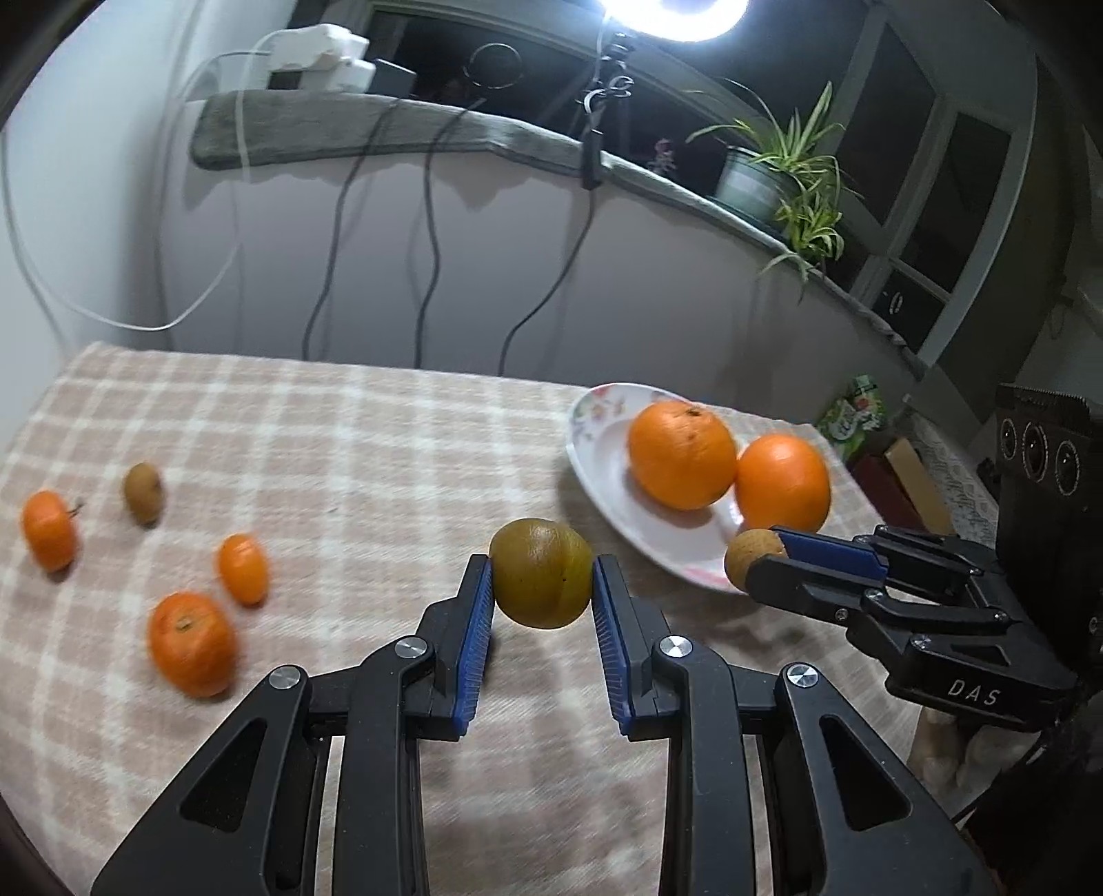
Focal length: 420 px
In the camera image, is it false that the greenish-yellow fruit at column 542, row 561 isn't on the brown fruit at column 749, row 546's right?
no
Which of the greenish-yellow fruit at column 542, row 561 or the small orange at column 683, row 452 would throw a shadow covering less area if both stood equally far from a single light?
the greenish-yellow fruit
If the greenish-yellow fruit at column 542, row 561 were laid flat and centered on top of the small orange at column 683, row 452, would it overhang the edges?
no
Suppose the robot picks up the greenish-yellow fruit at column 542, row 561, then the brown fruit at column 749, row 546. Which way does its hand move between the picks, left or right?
right
